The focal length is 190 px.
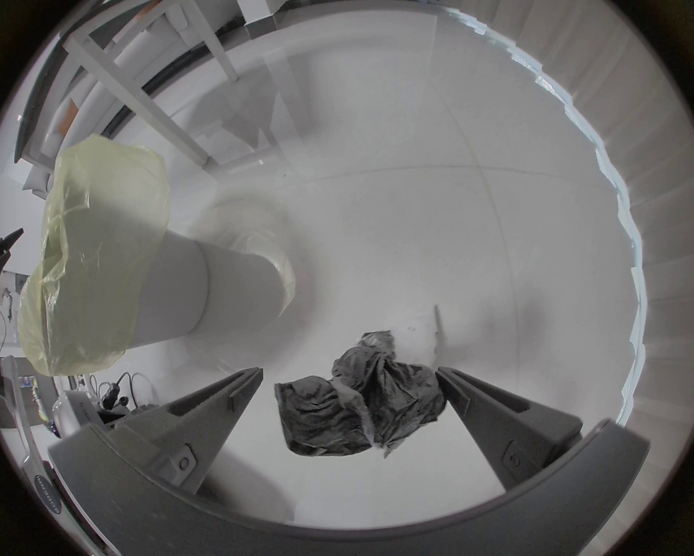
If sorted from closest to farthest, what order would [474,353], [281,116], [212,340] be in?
[474,353]
[212,340]
[281,116]

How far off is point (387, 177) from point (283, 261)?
0.194 m

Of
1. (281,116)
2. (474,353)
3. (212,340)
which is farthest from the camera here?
(281,116)

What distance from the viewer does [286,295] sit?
9.83 inches

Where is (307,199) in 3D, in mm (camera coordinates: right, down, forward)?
(-57, -117, 263)

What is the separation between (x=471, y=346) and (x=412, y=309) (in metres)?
0.101

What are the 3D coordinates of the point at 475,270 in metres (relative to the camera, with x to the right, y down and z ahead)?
(0.178, -0.011, 0.228)

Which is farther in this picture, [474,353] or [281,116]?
[281,116]

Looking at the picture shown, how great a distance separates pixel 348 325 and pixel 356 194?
181 millimetres

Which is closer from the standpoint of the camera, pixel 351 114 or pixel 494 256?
pixel 494 256

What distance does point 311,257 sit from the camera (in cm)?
25.2

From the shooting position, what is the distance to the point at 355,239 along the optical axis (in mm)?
248

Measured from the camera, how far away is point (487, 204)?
0.235 metres

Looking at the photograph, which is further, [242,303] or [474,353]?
[242,303]

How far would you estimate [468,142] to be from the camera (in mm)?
250

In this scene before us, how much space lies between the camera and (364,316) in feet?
0.775

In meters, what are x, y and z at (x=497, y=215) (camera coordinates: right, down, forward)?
(0.232, -0.096, 0.232)

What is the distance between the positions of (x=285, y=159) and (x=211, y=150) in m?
0.206

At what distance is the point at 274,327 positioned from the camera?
0.246 m

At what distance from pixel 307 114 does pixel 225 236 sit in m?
0.275

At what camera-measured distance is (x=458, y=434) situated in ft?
0.662

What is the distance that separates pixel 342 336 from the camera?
0.775ft

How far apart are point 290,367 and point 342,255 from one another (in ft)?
0.556
